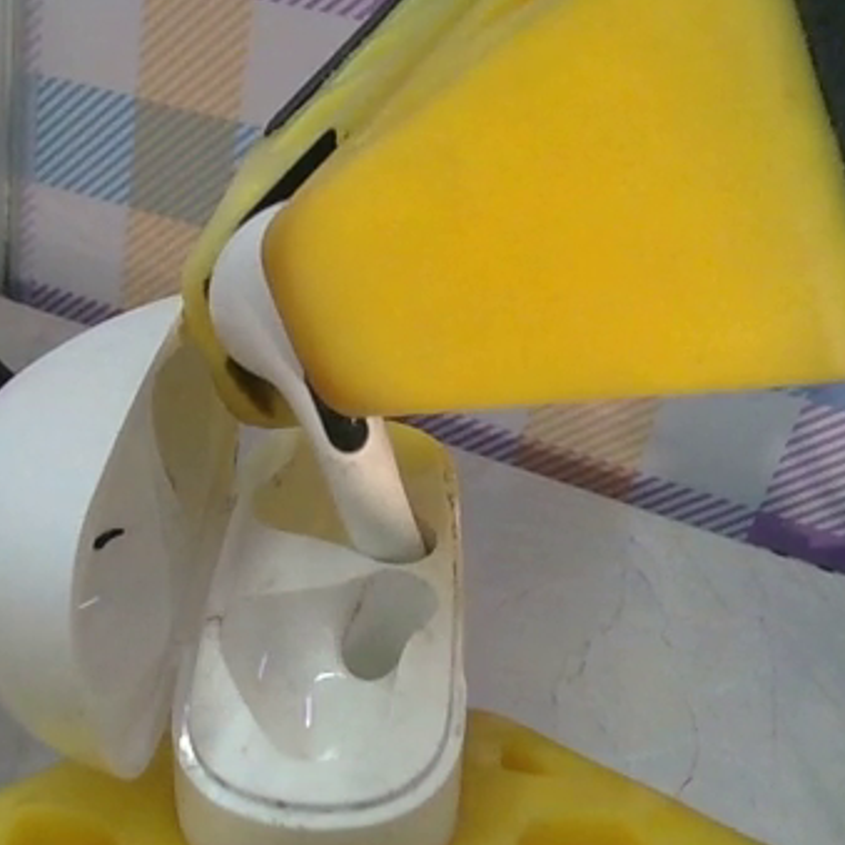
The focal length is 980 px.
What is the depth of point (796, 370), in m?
0.062
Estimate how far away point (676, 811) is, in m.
0.068
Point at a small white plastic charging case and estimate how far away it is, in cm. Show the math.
Pixel: (138, 589)
Endpoints: (21, 373), (454, 811)
Span in pixels = sqrt((454 - 21)**2 + (811 - 373)**2) = 616 px
Actual span ~ 4.3 cm
Depth = focal length * actual span / span in pixels = 980 * 4.3 / 616 = 6.8 cm
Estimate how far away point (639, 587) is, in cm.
56.7
